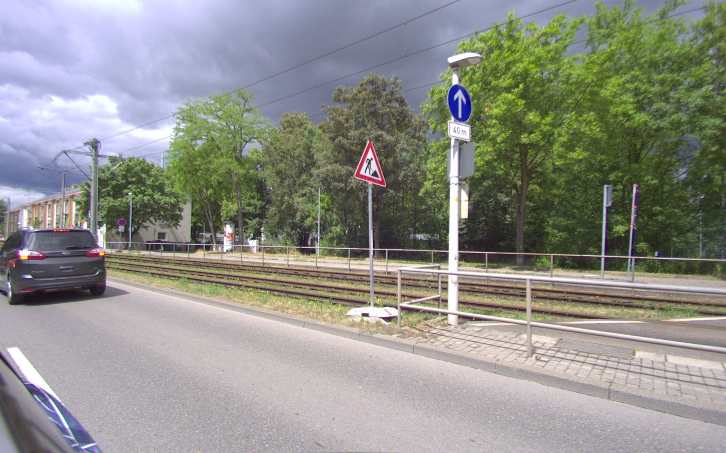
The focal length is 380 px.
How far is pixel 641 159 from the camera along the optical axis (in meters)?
20.1

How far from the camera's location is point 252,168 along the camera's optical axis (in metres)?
47.5

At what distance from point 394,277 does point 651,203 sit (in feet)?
42.6

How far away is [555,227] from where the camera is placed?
19667 millimetres

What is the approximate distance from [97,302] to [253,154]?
43.4m

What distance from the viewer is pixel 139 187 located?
157 feet

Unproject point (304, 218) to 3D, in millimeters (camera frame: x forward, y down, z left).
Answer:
(35388, -614, 4969)

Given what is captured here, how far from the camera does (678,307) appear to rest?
25.0 ft

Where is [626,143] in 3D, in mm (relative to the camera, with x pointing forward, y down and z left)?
(19803, -4163, -14111)

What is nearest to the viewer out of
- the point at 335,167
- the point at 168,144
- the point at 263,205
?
the point at 335,167

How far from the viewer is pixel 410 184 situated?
25.9 m

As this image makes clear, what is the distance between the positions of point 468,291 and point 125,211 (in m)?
48.4

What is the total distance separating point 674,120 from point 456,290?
11.3 m

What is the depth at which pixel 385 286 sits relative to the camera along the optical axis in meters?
11.6

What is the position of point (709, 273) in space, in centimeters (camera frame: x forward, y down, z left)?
(1624, 202, -1518)

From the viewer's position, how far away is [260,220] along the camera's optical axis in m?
47.8

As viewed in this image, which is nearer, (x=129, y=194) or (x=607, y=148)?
(x=607, y=148)

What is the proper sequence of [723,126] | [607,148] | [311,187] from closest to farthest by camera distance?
1. [723,126]
2. [607,148]
3. [311,187]

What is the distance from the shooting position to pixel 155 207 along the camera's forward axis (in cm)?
4881

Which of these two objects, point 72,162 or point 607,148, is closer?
point 607,148

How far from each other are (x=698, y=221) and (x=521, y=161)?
8.87 metres

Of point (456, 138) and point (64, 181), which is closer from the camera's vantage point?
point (456, 138)

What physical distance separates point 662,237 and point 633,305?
16.1 meters
